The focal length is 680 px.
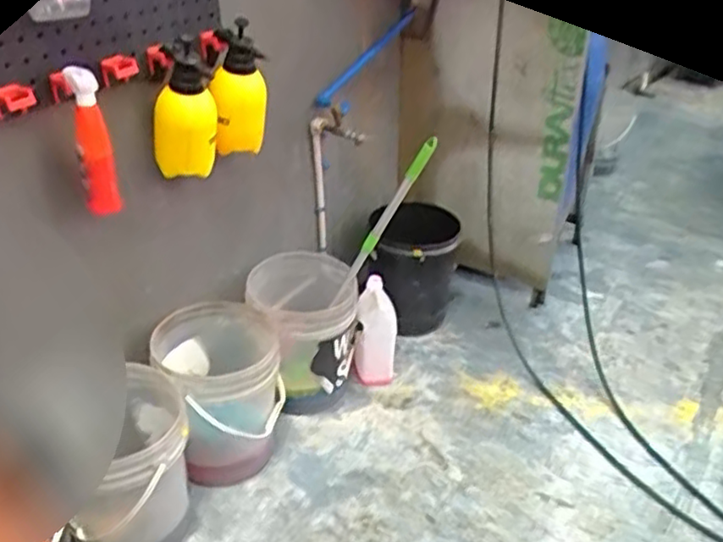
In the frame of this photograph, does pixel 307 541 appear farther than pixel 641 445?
No

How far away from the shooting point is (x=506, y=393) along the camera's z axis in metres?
2.087

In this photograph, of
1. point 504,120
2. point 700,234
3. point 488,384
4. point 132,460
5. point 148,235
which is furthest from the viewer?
point 700,234

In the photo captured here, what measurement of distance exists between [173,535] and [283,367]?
51.0cm

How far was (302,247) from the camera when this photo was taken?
7.138 ft

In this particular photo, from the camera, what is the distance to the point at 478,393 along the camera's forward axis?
2.127 meters

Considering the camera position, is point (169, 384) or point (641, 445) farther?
point (641, 445)

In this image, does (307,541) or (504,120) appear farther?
(504,120)

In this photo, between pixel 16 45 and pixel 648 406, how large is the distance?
6.276 feet

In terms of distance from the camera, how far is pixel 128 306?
5.347 feet

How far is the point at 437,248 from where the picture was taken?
7.136 feet

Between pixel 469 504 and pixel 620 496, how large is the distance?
41.2 centimetres

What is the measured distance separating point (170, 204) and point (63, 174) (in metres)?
0.360

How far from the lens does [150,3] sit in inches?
54.08

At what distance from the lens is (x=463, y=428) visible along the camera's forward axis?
6.634ft

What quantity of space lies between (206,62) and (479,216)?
1.081m

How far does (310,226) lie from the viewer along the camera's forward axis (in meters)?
2.187

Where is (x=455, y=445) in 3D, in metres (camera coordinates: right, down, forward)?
(0.280, 0.520, 2.025)

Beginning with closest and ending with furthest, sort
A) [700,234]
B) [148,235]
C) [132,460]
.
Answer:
[132,460], [148,235], [700,234]

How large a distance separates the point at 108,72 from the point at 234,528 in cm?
109.1

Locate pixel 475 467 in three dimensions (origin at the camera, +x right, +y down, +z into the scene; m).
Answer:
(0.330, 0.568, 1.963)

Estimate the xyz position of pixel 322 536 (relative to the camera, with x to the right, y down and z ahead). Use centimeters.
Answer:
(-9.7, 66.5, 169.8)

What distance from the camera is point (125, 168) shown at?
4.752ft
